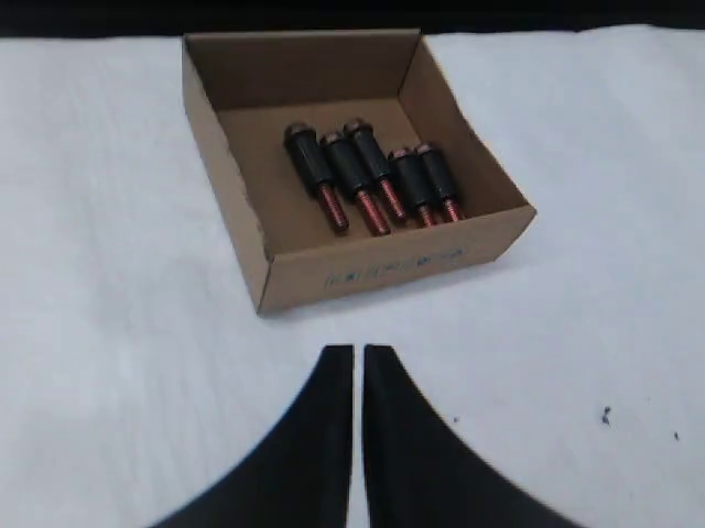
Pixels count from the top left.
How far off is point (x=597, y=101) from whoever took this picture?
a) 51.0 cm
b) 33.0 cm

a

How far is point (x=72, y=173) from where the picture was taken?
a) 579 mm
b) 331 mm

b

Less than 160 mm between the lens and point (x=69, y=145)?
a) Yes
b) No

b

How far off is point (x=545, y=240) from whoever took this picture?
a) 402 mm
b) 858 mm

a

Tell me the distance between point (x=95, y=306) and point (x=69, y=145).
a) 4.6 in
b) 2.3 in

a

